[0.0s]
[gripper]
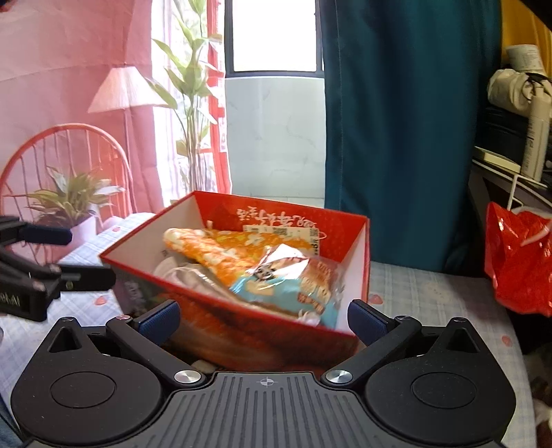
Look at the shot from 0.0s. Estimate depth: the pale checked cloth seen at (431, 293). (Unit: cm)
Around 39.6 centimeters
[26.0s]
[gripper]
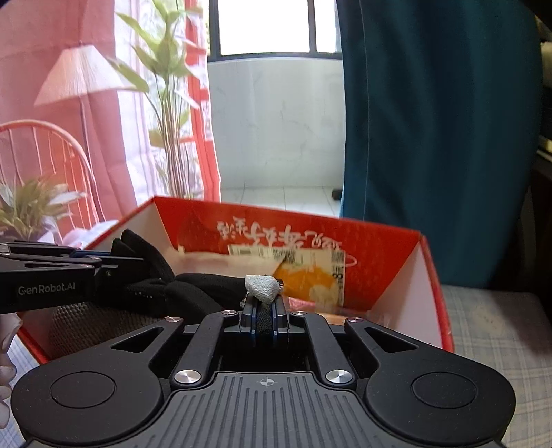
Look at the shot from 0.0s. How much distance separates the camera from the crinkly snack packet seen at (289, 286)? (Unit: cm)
Around 27.6 centimeters
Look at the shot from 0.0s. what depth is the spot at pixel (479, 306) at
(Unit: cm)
Around 34.3 centimeters
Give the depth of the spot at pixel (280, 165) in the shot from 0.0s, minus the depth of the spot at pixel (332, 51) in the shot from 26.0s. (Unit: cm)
55.1 centimeters
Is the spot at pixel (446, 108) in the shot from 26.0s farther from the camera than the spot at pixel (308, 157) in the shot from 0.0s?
No
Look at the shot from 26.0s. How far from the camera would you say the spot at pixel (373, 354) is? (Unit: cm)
Around 6.3 centimeters
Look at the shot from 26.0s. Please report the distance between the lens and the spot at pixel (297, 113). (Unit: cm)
Around 167.6 centimeters
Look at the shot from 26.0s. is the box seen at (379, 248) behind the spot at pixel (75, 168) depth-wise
No
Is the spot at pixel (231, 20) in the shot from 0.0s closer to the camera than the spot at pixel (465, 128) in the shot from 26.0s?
No
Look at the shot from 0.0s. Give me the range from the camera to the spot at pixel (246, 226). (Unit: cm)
Around 44.0 centimeters
